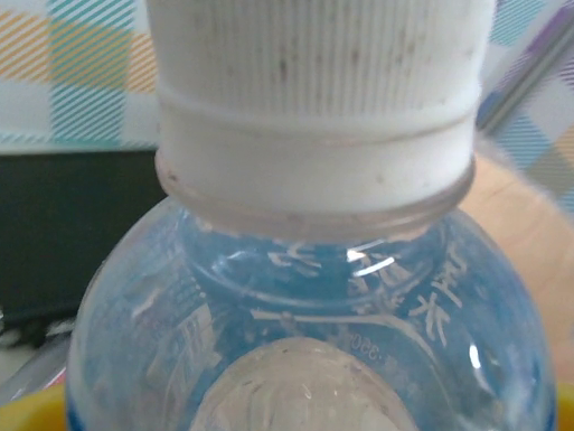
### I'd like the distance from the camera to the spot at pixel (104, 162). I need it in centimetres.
Close to 51.4 cm.

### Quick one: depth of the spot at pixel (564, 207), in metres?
The depth is 0.770 m.

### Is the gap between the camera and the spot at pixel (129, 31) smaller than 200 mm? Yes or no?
no

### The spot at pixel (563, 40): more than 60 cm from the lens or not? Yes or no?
yes

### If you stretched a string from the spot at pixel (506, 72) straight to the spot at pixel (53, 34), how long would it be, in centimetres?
roughly 73.9 cm

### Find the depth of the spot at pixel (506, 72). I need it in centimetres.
Close to 79.9 cm.

